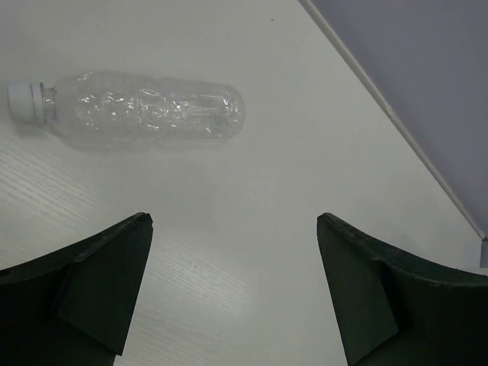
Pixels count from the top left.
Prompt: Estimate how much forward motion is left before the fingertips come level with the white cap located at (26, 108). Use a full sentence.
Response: The gripper's remaining advance to be level with the white cap located at (26, 108) is 10.6 cm.

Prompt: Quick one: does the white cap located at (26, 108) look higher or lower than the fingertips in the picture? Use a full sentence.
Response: The white cap located at (26, 108) is higher in the picture.

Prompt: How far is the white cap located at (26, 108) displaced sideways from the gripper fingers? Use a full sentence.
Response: The horizontal offset in the image from the tool tip to the white cap located at (26, 108) is 16.0 cm to the left.

